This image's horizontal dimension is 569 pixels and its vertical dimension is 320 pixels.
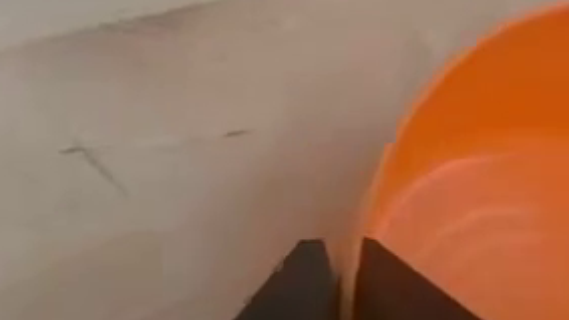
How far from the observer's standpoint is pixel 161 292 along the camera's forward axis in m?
0.129

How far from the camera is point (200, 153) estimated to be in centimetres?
13.7

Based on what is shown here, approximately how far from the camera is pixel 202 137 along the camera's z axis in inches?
5.44

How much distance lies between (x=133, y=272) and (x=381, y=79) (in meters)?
0.071

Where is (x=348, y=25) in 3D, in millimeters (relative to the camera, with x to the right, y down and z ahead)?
(15, -32, 155)

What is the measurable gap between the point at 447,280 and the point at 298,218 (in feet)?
0.109

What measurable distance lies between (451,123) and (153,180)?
2.45 inches

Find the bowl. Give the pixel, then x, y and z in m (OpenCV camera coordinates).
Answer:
(555, 252), at (0.059, 0.020, 0.143)

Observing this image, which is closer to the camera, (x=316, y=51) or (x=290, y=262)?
(x=290, y=262)

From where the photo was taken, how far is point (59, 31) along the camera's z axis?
13.4cm

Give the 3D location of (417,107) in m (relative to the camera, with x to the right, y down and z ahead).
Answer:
(0.027, -0.010, 0.132)

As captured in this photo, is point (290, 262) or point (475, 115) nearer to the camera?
point (290, 262)

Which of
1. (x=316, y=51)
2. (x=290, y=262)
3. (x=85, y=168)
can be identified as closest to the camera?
(x=290, y=262)

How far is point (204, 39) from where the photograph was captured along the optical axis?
5.63 inches

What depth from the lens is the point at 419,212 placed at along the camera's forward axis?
5.39 inches

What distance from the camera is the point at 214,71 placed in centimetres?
14.2

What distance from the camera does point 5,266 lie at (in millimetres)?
121

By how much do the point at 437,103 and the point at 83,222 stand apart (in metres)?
0.074
